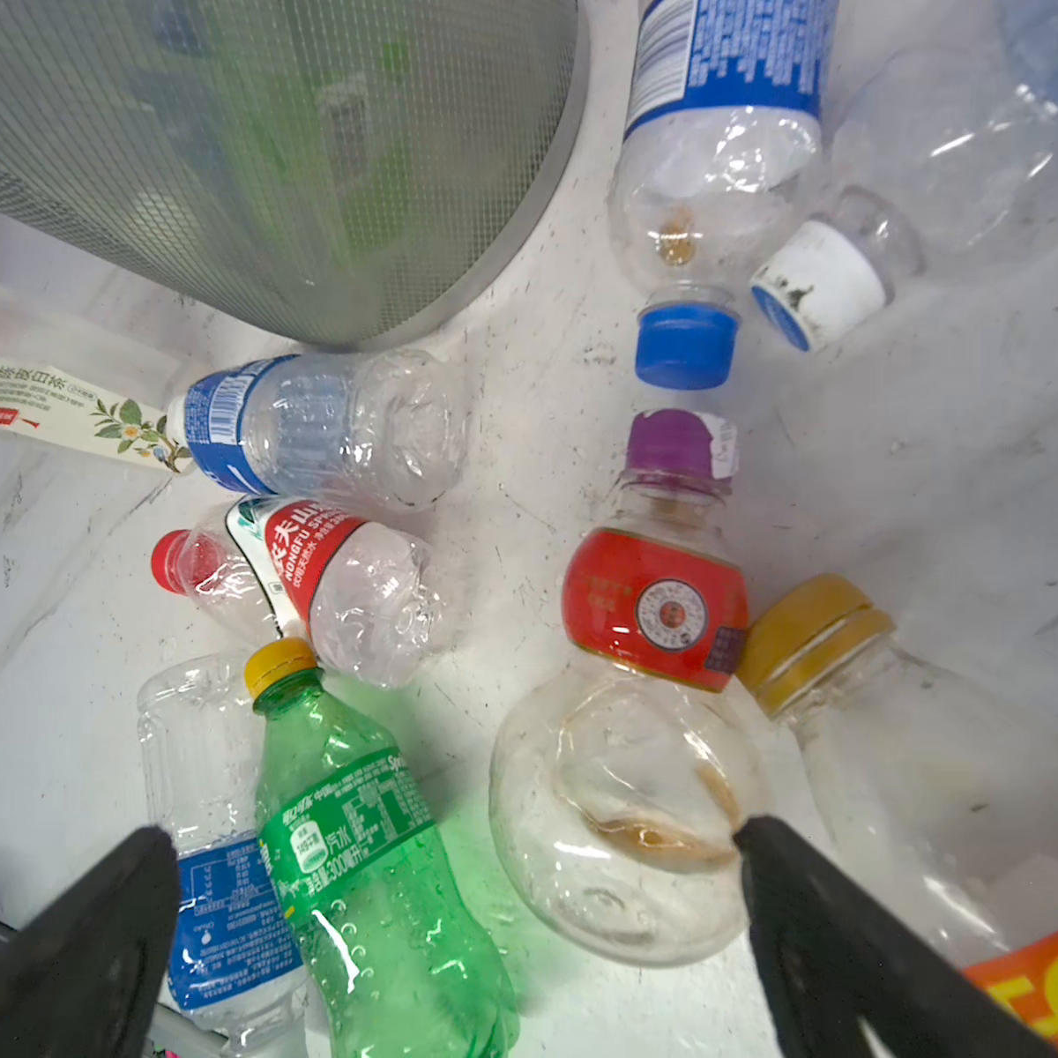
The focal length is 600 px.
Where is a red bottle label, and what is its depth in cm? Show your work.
Position in the image: (651, 600)
Endpoints: (638, 668), (673, 547)
Size in pixels = √((673 − 638)² + (668 − 547)²) = 126 px
True size ≈ 3.2 cm
Distance = focal length × true size ÷ size in pixels = 600 × 3.2 ÷ 126 = 15.2 cm
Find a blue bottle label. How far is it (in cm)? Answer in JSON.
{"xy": [722, 53], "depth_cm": 17.3}
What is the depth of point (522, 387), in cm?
25.4
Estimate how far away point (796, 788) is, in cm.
18.2
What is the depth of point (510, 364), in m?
0.259
